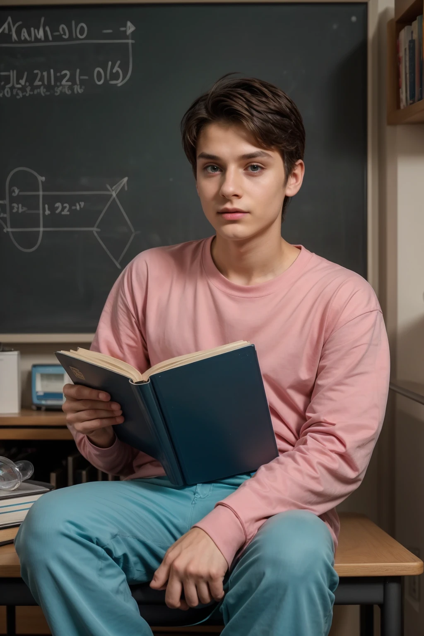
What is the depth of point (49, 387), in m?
2.047
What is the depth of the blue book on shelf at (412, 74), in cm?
178.6
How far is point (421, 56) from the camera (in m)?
1.724
